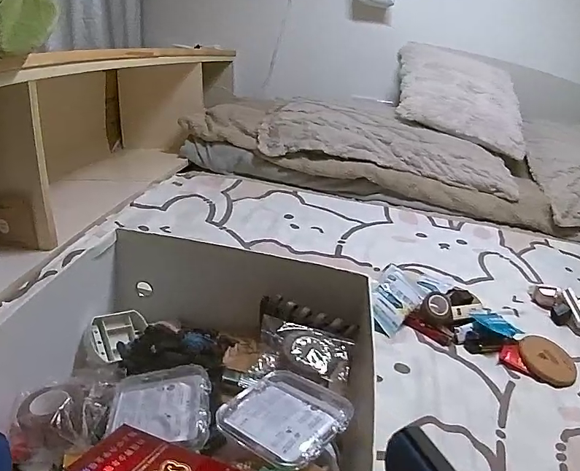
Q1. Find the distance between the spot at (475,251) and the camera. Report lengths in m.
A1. 0.841 metres

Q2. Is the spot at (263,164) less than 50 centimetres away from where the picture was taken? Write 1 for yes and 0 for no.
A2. 0

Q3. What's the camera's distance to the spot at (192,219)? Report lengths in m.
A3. 0.789 metres

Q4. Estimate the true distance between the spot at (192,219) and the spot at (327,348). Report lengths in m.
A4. 0.500 metres

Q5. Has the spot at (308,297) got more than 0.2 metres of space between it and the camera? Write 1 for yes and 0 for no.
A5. 1

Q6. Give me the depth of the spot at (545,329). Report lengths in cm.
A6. 60.0 centimetres

